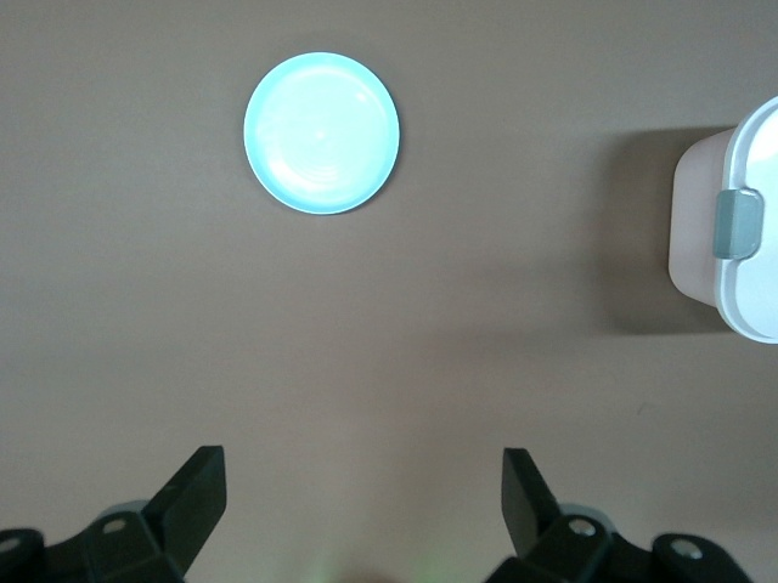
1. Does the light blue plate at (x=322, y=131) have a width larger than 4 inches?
yes
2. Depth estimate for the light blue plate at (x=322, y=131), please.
57 centimeters
